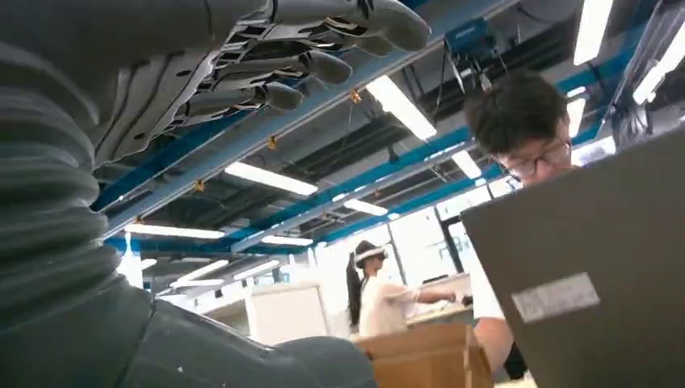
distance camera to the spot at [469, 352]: 24.2 cm
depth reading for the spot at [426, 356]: 26.0 cm
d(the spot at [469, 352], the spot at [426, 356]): 3.4 cm
